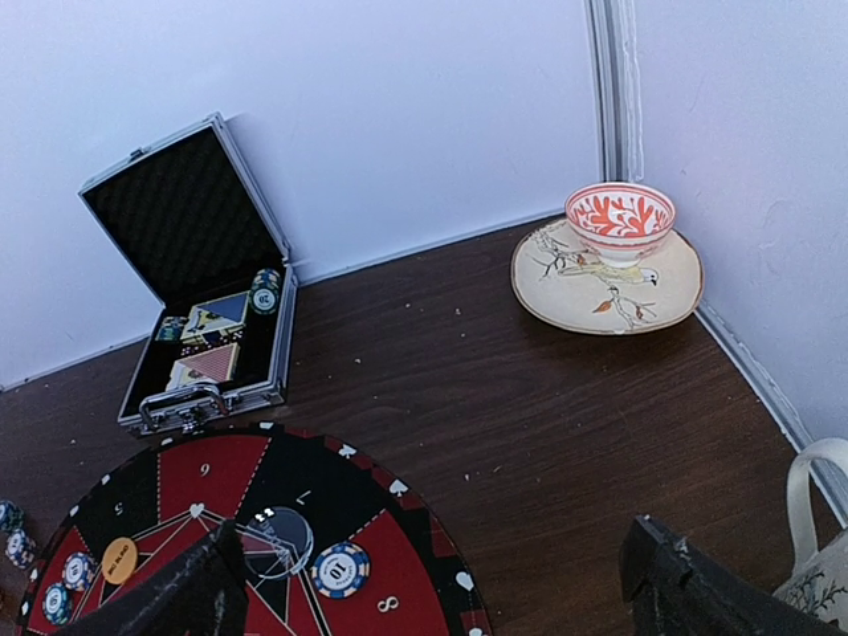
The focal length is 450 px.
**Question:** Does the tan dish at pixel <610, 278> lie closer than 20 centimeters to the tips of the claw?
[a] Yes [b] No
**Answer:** b

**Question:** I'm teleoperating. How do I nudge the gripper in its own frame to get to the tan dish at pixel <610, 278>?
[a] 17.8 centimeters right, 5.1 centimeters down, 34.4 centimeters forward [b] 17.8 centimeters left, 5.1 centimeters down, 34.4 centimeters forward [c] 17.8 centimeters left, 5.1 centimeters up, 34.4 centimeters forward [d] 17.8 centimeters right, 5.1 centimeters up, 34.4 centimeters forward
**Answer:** a

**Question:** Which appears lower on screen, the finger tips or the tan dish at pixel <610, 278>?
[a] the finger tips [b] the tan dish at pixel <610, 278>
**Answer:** a

